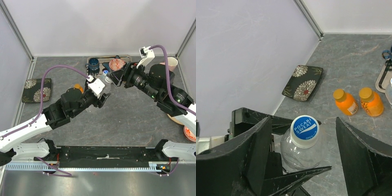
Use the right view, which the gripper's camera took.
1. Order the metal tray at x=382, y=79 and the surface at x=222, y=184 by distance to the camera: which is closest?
The surface at x=222, y=184
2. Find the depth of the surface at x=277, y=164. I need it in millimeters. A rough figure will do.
About 247 mm
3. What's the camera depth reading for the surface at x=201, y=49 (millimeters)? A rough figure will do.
About 639 mm
